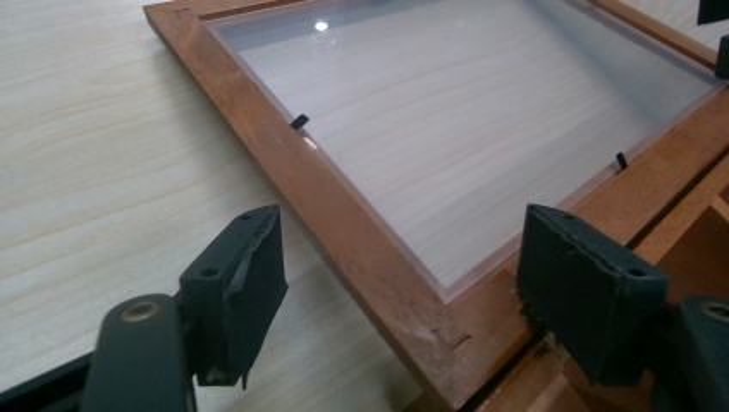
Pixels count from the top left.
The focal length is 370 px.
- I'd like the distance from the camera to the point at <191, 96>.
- approximately 16.5 centimetres
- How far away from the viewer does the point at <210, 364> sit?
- approximately 6.9 centimetres
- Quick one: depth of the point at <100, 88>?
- approximately 15.7 centimetres
